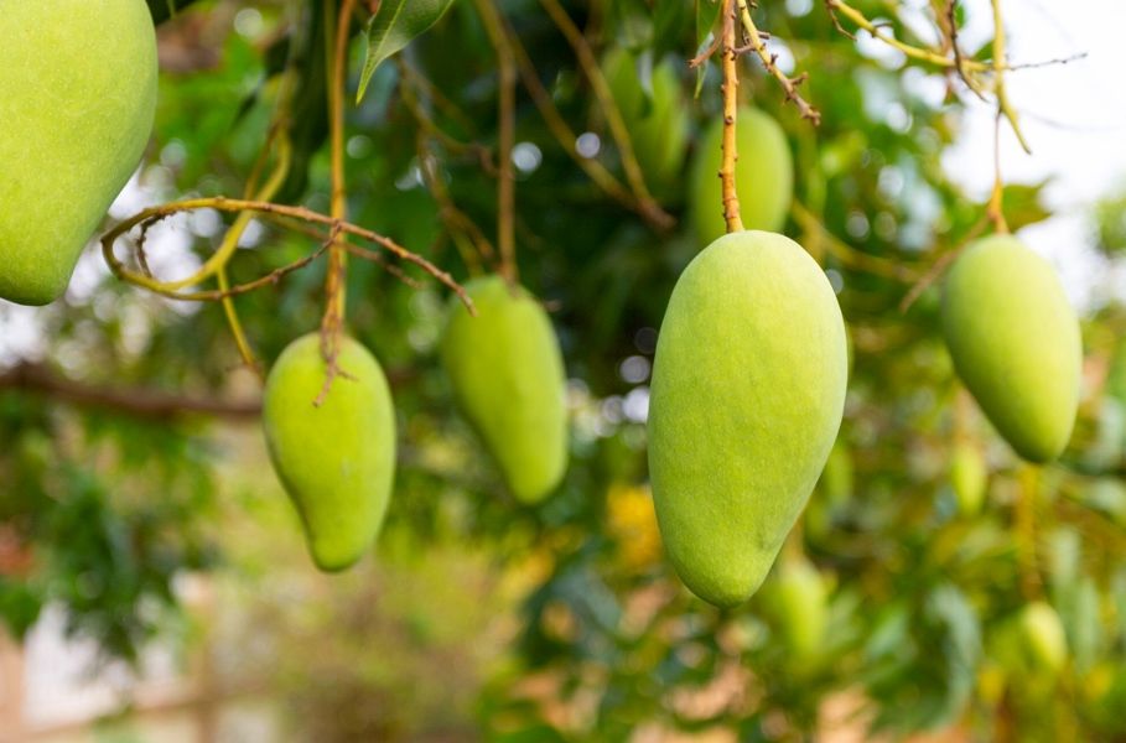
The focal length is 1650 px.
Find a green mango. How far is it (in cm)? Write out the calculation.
Position in the image: (742, 406)
Endpoints: (716, 603), (768, 235)
Apparent size = √((768 − 716)² + (603 − 235)²) = 372 px
Actual size ≈ 12.2 cm
Depth = focal length × actual size ÷ apparent size = 1650 × 12.2 ÷ 372 = 54.1 cm
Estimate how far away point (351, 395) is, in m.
0.649
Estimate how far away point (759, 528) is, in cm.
54.3
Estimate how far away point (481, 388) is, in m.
0.767
